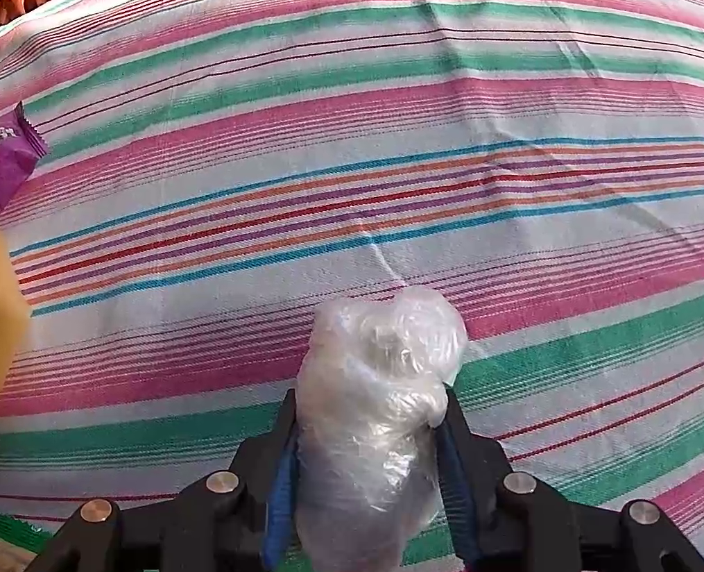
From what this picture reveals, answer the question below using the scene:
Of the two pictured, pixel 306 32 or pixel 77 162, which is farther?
pixel 306 32

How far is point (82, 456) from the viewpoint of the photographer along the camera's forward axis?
0.381ft

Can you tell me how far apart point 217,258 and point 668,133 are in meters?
0.21

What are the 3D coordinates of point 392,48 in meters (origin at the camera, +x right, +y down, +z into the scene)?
(0.018, -0.110, 0.175)

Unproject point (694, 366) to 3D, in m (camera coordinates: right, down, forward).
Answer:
(0.126, 0.030, 0.117)

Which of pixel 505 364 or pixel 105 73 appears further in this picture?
pixel 105 73

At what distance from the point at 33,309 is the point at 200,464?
0.10 meters

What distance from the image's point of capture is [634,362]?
0.397ft

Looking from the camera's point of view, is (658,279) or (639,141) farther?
(639,141)

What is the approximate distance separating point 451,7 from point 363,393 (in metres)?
0.20

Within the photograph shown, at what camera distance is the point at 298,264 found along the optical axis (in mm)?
139

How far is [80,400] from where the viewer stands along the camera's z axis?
0.12m

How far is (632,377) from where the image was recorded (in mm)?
119

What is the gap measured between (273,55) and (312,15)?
3.6 cm

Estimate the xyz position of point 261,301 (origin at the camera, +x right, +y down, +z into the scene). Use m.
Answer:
(-0.029, 0.005, 0.135)

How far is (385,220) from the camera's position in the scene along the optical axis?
14.4cm

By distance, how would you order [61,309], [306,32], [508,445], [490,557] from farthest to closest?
[306,32], [61,309], [508,445], [490,557]

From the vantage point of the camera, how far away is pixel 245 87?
0.17 m

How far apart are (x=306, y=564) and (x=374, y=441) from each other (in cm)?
5.3

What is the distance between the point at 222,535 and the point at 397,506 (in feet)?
0.13

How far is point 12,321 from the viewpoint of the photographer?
0.11 metres

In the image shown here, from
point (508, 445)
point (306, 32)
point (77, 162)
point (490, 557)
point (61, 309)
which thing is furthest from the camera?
point (306, 32)

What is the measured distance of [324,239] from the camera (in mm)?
142
